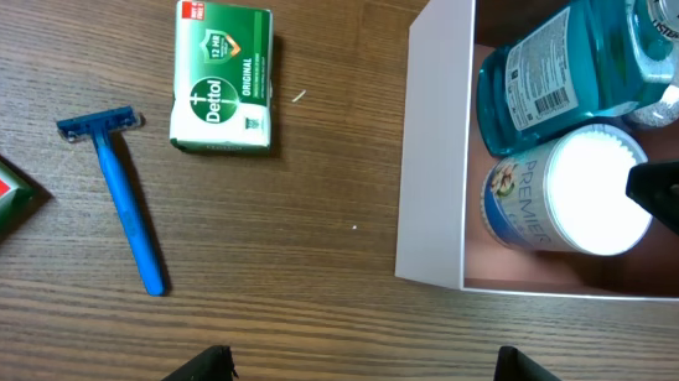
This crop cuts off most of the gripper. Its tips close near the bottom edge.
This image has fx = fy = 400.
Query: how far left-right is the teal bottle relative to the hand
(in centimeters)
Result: Estimate: 12.0 centimetres right.
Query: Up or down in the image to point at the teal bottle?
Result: That's a move up.
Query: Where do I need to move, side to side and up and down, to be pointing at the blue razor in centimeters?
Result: Needs 15.6 centimetres left and 2.2 centimetres up to point at the blue razor.
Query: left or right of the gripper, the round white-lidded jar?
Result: The round white-lidded jar? right.
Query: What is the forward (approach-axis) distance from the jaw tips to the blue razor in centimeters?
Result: 16.0 centimetres more.
